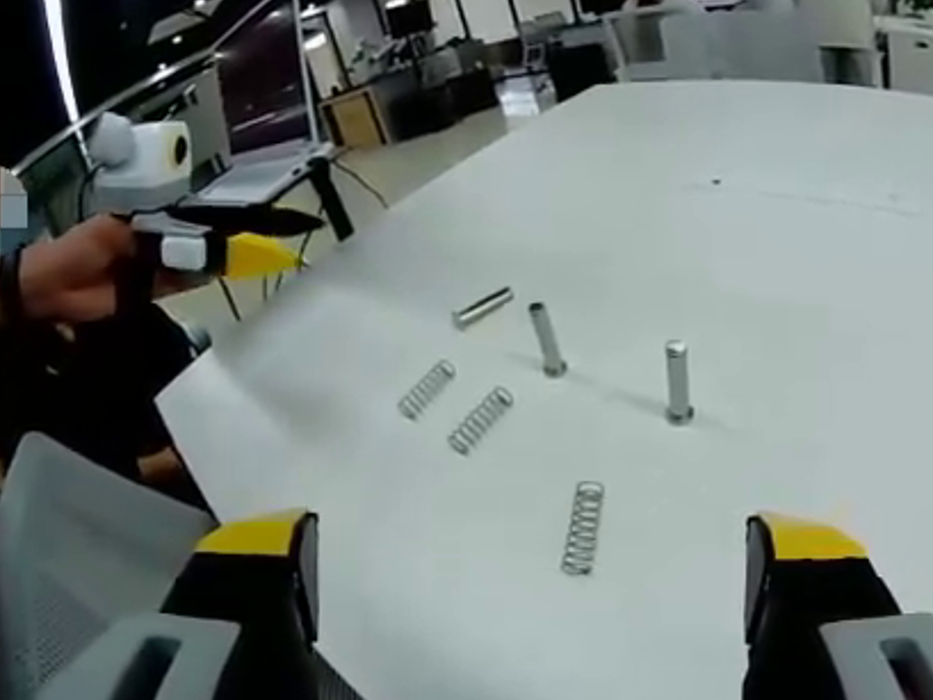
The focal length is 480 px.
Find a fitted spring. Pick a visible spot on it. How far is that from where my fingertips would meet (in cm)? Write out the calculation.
Where the fingertips would meet: at (537, 534), depth ≈ 12.5 cm
Fitted spring: at (496, 404), depth ≈ 33.9 cm
Ahead = object depth - fingertip depth = 33.9 - 12.5 = 21.4 cm
Right of the fingertips ≈ -2.3 cm
Down from the fingertips ≈ 0.3 cm
Total distance = √(ahead² + right² + down²) = √(21.4² + (-2.3)² + 0.3²) = 21.5 cm
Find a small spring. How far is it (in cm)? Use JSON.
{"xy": [441, 372], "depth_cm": 38.4}
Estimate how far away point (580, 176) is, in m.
0.651
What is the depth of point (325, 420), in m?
0.372
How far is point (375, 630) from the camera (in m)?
0.215
